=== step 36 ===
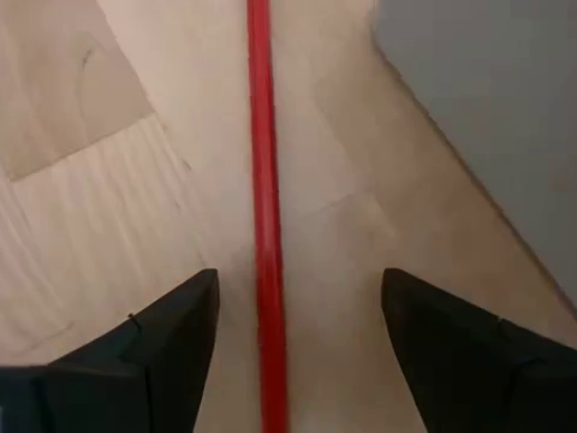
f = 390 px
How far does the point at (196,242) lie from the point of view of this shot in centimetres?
~11.2 cm.

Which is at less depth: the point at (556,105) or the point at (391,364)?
The point at (556,105).

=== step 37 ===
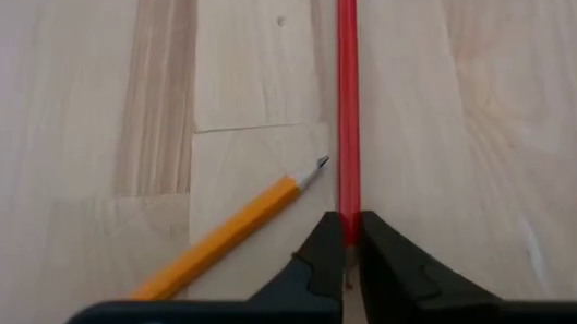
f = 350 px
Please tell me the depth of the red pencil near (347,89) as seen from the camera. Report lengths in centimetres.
~10.7 cm.

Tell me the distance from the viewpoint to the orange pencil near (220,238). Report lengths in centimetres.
~9.7 cm.

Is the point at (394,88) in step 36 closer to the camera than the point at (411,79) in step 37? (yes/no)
No.

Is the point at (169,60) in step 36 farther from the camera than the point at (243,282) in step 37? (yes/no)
Yes.

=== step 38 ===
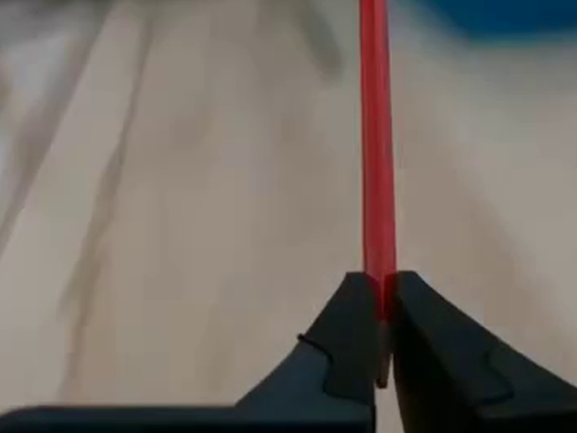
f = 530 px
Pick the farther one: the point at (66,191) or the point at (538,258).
The point at (66,191).

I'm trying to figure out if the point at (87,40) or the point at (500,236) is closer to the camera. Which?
The point at (500,236).

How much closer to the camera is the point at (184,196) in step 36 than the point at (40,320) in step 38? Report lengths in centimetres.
11.4 cm.

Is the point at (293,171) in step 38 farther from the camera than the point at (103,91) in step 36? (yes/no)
Yes.

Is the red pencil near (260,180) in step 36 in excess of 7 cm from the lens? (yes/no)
Yes.

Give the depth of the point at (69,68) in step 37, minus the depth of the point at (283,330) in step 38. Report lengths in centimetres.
-9.7 cm.

